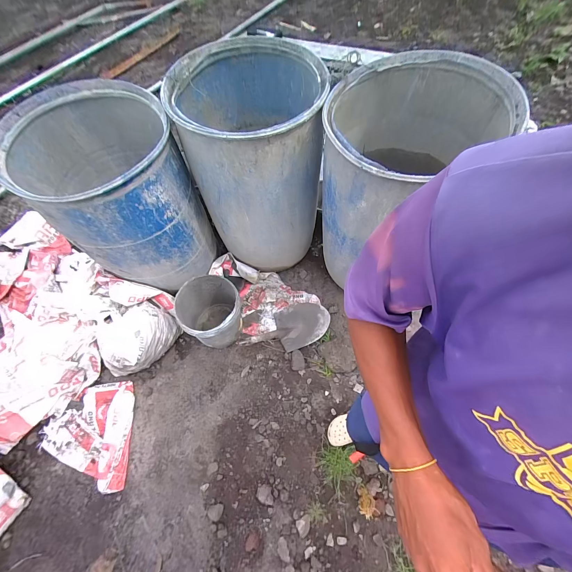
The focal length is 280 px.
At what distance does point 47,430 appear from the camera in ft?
4.19

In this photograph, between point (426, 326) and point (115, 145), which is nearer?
point (426, 326)

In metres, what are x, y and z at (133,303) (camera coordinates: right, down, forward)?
(-0.720, 0.084, 1.307)

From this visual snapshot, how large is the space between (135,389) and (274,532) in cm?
87.1

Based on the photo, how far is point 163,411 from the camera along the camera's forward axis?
132.4 cm

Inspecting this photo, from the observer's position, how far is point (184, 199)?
111.3 cm

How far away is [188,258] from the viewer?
129.2 centimetres

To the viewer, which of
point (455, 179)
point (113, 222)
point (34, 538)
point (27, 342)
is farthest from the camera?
point (27, 342)

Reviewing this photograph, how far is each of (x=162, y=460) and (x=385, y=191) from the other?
4.610 ft

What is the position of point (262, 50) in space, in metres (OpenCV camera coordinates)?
(-0.088, -0.894, 1.053)

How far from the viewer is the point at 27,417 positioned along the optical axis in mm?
1264

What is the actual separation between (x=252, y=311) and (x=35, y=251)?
1.39 m

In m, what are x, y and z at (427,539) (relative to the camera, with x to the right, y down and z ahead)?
(0.134, 0.241, 0.263)

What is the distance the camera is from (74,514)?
1131 millimetres

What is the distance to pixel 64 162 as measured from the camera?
1.15 meters

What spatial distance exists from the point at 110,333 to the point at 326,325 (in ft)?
3.29

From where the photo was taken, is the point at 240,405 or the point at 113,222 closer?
the point at 113,222

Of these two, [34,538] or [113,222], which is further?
[34,538]

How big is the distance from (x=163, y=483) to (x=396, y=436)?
1.28 meters

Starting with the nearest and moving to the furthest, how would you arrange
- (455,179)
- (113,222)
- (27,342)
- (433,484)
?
(455,179), (433,484), (113,222), (27,342)

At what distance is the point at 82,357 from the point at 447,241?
1.68 m

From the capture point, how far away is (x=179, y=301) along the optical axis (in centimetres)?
131.8

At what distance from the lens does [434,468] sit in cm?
29.2
